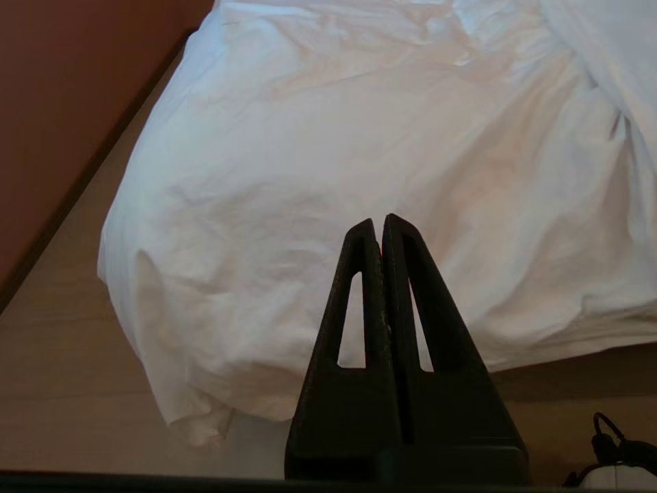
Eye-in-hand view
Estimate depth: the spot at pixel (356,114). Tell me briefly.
The spot at pixel (356,114) sits 39.4cm from the camera.

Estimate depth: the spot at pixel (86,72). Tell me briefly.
The spot at pixel (86,72) sits 164.5cm from the camera.

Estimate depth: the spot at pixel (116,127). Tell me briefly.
The spot at pixel (116,127) sits 177.8cm from the camera.

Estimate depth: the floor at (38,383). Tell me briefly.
The floor at (38,383) sits 100.2cm from the camera.

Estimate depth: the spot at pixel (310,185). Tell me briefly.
The spot at pixel (310,185) sits 37.1cm from the camera.

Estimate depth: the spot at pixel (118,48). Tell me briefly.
The spot at pixel (118,48) sits 184.9cm from the camera.

